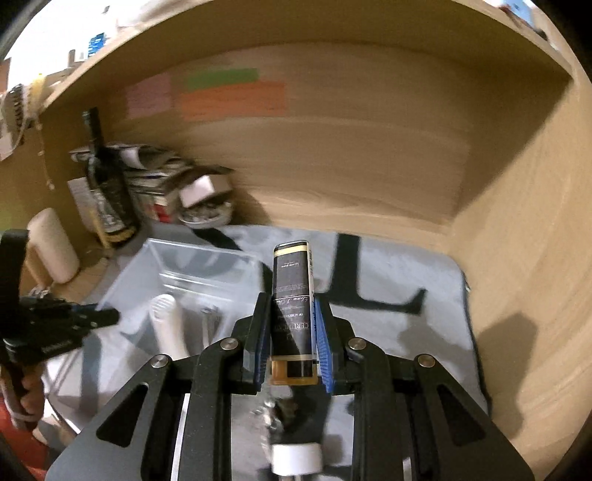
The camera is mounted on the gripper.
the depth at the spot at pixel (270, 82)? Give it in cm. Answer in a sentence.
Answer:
The spot at pixel (270, 82) lies at roughly 29.8 centimeters from the camera.
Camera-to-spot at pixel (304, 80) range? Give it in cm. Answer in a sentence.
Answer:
The distance between the lens and the spot at pixel (304, 80) is 28.6 centimeters.
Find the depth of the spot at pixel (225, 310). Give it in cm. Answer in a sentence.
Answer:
In this image, the depth of the spot at pixel (225, 310) is roughly 27.7 centimeters.
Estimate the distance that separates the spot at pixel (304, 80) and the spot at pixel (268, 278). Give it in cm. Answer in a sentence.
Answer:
The real-world distance between the spot at pixel (304, 80) and the spot at pixel (268, 278) is approximately 31.0 centimeters.
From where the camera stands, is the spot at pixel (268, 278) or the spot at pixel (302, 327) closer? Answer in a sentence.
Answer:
Between the spot at pixel (302, 327) and the spot at pixel (268, 278), the nearer to the camera turns out to be the spot at pixel (302, 327).
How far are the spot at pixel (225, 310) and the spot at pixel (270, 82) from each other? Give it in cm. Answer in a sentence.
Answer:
Going straight from the spot at pixel (225, 310) to the spot at pixel (270, 82) covers 35.0 centimeters.
